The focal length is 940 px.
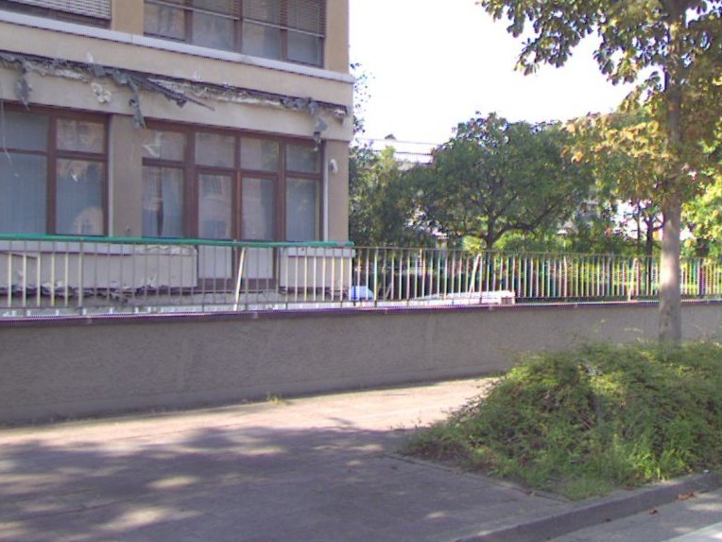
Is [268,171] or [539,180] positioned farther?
[539,180]

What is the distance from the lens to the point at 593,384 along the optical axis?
7.68 metres

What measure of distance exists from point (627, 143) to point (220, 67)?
13873 mm

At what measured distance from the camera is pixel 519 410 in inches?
313

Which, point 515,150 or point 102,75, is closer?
point 102,75

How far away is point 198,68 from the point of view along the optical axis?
2042 centimetres

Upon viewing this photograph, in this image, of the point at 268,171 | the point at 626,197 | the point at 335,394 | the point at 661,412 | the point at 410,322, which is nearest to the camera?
the point at 661,412

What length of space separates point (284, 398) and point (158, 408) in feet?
4.87

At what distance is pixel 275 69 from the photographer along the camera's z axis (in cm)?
2182

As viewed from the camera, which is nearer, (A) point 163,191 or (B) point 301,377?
(B) point 301,377

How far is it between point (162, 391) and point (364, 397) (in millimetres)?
2316

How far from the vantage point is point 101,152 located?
752 inches

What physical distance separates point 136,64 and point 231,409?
11778 millimetres

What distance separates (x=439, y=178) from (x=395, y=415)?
2883 cm

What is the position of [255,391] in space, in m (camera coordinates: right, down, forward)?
(-1.19, 1.29, 10.45)

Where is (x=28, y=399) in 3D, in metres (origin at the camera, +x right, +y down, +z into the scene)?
(-3.13, 1.16, 8.68)

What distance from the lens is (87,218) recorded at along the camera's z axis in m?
19.3

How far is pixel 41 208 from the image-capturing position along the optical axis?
18595mm

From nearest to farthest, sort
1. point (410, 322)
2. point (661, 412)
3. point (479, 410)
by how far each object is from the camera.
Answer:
point (661, 412)
point (479, 410)
point (410, 322)

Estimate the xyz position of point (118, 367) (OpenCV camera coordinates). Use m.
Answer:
(-2.44, 0.93, 9.31)

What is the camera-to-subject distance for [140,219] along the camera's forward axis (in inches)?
775

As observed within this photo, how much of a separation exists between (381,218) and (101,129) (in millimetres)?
20513

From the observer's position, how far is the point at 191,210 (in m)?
20.6
